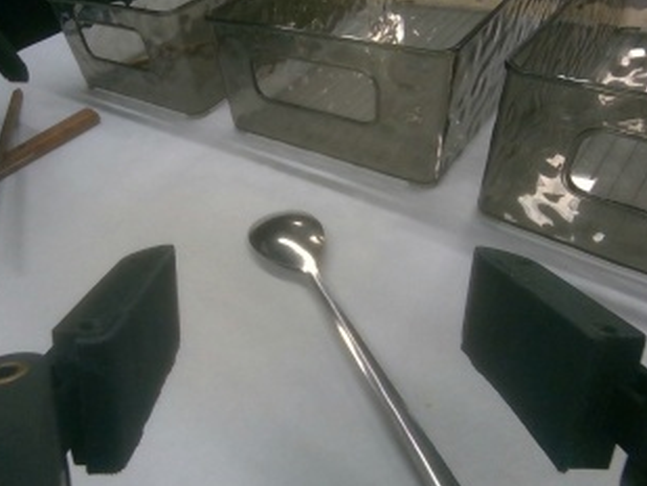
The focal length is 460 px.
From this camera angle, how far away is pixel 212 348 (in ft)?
0.637

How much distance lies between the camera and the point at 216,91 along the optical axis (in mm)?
332

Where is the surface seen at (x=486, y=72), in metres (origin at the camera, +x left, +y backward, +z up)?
(-0.087, -0.252, 0.092)

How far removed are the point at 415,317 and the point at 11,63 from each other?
328 mm

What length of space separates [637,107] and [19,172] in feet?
1.145

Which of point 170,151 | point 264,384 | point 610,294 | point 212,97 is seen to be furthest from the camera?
point 212,97

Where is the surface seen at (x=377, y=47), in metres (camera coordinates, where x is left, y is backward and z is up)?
(-0.025, -0.215, 0.091)

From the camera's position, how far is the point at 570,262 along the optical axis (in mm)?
215

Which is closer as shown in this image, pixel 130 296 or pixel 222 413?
pixel 130 296

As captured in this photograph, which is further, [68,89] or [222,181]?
[68,89]

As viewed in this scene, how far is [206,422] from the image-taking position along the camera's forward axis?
17.1cm

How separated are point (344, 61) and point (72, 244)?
179 millimetres

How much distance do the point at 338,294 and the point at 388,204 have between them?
67 mm

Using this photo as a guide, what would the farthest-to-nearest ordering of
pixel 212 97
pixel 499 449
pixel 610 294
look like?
pixel 212 97 > pixel 610 294 > pixel 499 449

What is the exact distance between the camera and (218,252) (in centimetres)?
23.5

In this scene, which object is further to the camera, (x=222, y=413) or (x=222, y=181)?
(x=222, y=181)

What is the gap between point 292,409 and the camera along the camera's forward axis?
6.84 inches

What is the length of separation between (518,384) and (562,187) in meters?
0.139

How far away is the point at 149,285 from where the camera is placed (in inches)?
2.92

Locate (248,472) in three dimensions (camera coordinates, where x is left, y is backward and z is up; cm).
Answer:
(2.7, -15.8, -8.1)

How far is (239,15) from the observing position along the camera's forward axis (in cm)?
28.7

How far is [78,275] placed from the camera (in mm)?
229
